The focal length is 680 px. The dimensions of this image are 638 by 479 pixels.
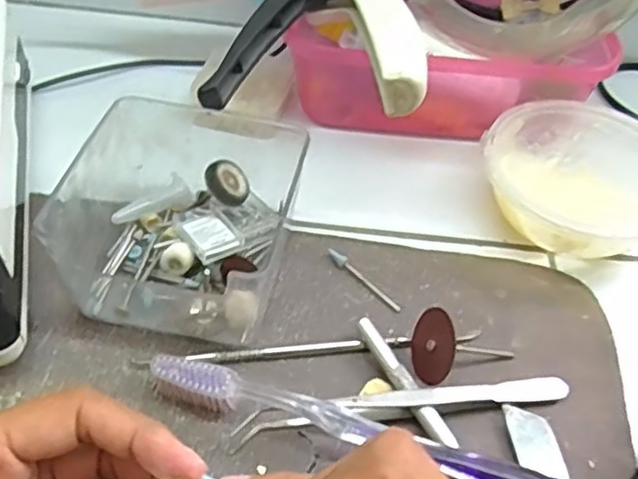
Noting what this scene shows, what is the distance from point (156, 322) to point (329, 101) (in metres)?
0.18

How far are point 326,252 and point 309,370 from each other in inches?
2.72

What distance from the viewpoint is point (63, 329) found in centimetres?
31.1

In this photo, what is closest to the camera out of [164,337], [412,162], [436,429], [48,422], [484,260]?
[48,422]

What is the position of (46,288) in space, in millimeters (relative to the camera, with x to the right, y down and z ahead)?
(-131, 23, 327)

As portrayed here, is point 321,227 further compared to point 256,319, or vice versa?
point 321,227

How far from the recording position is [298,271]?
1.121 feet

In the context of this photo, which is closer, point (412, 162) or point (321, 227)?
point (321, 227)

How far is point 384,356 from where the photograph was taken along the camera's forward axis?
0.985 ft

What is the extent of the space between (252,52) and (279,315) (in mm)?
133

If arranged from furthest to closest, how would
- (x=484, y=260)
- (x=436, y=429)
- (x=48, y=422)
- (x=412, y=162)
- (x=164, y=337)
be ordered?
1. (x=412, y=162)
2. (x=484, y=260)
3. (x=164, y=337)
4. (x=436, y=429)
5. (x=48, y=422)

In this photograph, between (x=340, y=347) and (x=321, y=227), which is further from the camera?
(x=321, y=227)

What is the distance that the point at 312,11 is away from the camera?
0.38 metres

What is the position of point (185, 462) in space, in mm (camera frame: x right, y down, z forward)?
(-41, 69, 210)

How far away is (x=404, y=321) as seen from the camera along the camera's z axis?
326 millimetres

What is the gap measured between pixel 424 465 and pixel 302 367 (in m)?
0.14

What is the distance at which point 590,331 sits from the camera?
325mm

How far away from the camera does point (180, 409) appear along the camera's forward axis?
28.8 cm

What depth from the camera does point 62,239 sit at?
29.5cm

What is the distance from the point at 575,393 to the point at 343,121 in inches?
8.15

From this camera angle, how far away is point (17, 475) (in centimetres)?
21.4

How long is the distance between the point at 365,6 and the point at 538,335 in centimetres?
18.0

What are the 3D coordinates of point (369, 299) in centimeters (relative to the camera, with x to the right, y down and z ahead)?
(2.5, 3.0, 33.5)
